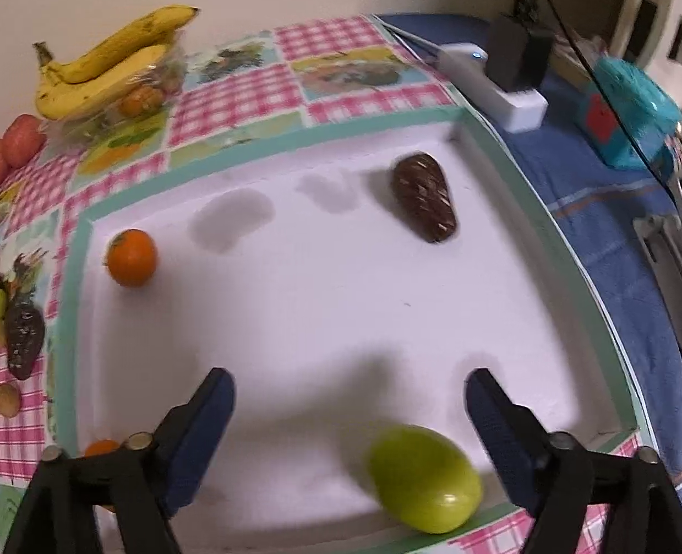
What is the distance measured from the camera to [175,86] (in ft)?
1.001

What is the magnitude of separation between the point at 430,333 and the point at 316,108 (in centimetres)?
20.1

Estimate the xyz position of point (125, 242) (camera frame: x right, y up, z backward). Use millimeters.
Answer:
(-131, 21, -174)

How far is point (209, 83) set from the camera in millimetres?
319

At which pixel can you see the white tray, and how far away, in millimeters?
(80,323), 173 millimeters

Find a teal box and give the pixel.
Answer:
(624, 109)

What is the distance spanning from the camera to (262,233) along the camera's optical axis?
8.06 inches

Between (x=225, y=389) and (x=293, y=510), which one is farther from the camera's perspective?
(x=293, y=510)

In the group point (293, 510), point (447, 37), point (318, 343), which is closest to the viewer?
point (293, 510)

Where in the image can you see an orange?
[131, 256]

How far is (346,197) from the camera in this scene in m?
0.213

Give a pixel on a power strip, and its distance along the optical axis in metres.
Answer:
(493, 86), 0.238 metres

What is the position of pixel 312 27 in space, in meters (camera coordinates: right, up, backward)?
(-0.039, 0.335, -0.363)

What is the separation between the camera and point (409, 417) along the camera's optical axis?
149 mm

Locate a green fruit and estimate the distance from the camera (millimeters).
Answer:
(424,478), 105 millimeters

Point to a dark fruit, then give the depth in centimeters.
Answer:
(424, 196), 18.0 centimeters

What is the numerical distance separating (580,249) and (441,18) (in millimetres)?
420

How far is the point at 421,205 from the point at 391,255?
0.033 metres

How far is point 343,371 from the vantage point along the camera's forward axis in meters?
0.163

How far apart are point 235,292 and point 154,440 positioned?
12.4 centimetres

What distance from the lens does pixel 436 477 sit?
0.344 feet

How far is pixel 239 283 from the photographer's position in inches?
7.46

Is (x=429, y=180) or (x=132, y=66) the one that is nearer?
(x=429, y=180)
